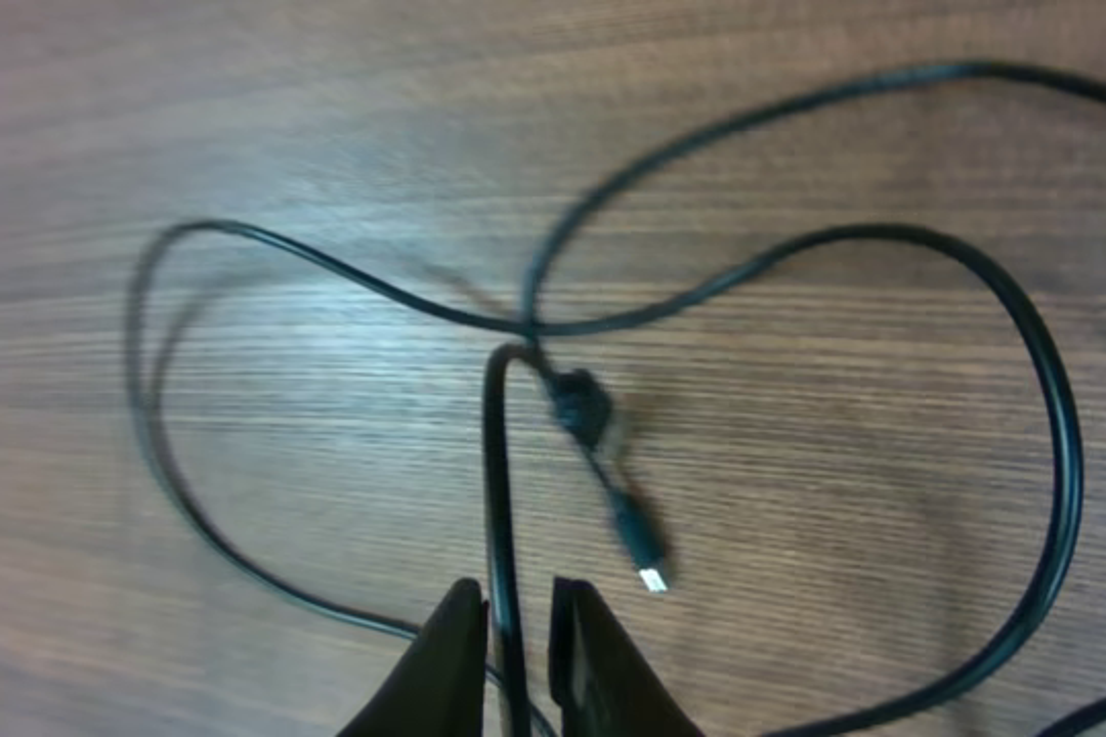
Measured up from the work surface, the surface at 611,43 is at 0.0 cm.
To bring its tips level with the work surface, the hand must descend 9.0 cm.
